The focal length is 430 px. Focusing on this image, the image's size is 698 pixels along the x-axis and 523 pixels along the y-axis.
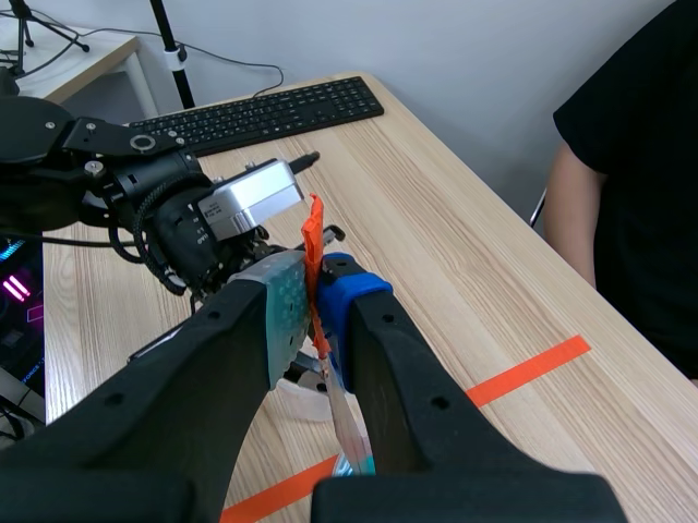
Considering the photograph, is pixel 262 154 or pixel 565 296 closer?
pixel 565 296

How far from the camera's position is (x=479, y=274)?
1.768 feet

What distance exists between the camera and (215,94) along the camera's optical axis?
1017mm

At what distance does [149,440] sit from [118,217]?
27.1 centimetres

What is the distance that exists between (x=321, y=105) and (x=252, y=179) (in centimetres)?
59.8

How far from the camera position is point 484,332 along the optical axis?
48.4 centimetres

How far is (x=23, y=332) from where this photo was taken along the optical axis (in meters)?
1.03

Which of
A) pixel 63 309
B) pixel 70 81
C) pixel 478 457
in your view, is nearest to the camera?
pixel 478 457

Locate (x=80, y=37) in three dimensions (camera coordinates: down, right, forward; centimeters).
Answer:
(-50.7, -62.8, 95.9)

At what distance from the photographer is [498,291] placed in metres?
0.52

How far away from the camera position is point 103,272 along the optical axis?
539 millimetres

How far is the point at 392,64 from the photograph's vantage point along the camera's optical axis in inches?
33.37

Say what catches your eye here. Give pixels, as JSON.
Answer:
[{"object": "orange strip", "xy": [314, 233]}]

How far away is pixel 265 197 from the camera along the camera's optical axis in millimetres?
220

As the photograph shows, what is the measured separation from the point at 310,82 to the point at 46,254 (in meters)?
0.55

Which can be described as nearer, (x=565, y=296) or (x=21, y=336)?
(x=565, y=296)

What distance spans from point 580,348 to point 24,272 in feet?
3.72

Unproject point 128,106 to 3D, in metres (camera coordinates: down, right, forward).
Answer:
(-0.395, -0.584, 1.084)
